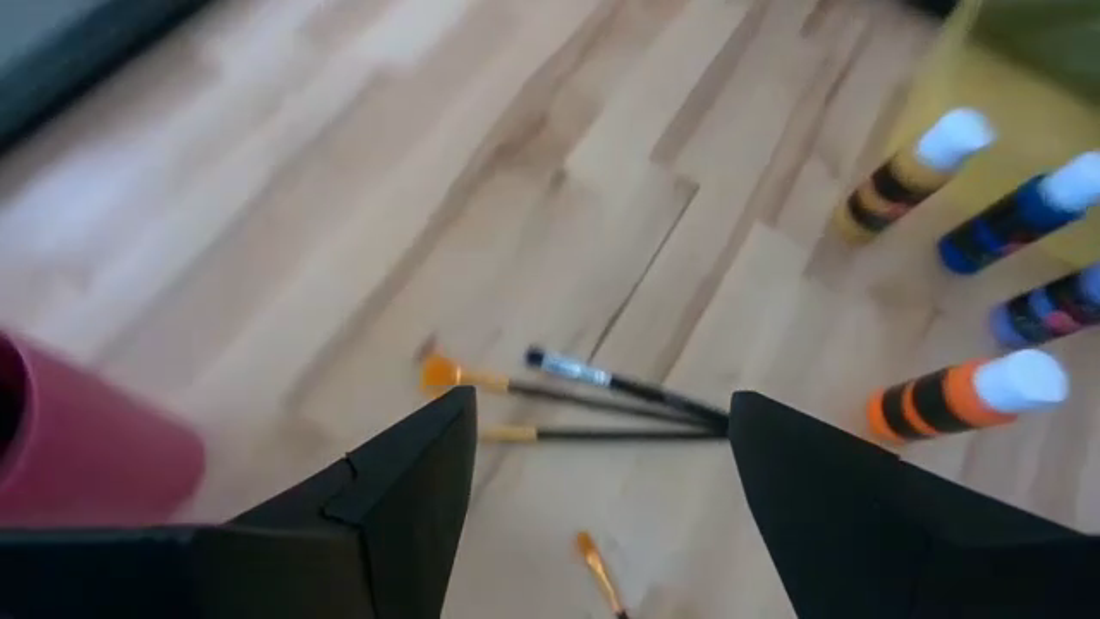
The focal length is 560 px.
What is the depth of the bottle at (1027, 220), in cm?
34.0
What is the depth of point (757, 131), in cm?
40.9
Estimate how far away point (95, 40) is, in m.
0.351
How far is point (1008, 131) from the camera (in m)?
0.439
